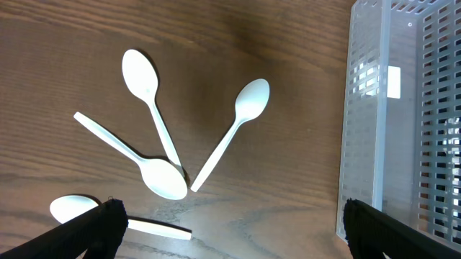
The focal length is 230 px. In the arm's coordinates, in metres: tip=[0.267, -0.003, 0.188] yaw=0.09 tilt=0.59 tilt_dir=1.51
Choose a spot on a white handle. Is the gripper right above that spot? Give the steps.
White handle: pixel (212, 161)
Spot straight below the gripper: (215, 176)
Offset right in the picture ≈ -0.004 m
Offset up in the picture ≈ 0.017 m
Picture right, in the arm's axes = (cos(yaw), sin(yaw)) = (cos(0.09), sin(0.09)) = (0.996, 0.090)
Picture up, in the arm's axes = (-sin(yaw), cos(yaw)) = (-0.090, 0.996)
Move = offset right × picture right + offset up × picture up = -0.004 × (0.996, 0.090) + 0.017 × (-0.090, 0.996) = (-0.006, 0.017) m
New position = tip + move = (0.267, -0.003) + (-0.006, 0.017) = (0.261, 0.014) m
Length of the move = √((-0.006)² + 0.017²) = 0.018 m
Lined up (within 0.02 m)? 0.018 < 0.02, so yes
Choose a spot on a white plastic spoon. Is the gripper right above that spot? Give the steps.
White plastic spoon: pixel (252, 100)
Spot straight below the gripper: (215, 176)
Offset right in the picture ≈ 0.046 m
Offset up in the picture ≈ 0.096 m
Picture right, in the arm's axes = (cos(yaw), sin(yaw)) = (cos(0.09), sin(0.09)) = (0.996, 0.090)
Picture up, in the arm's axes = (-sin(yaw), cos(yaw)) = (-0.090, 0.996)
Move = offset right × picture right + offset up × picture up = 0.046 × (0.996, 0.090) + 0.096 × (-0.090, 0.996) = (0.037, 0.100) m
New position = tip + move = (0.267, -0.003) + (0.037, 0.100) = (0.304, 0.097) m
Length of the move = √(0.037² + 0.100²) = 0.107 m
Lined up (within 0.02 m)? 0.107 ≥ 0.02, so no
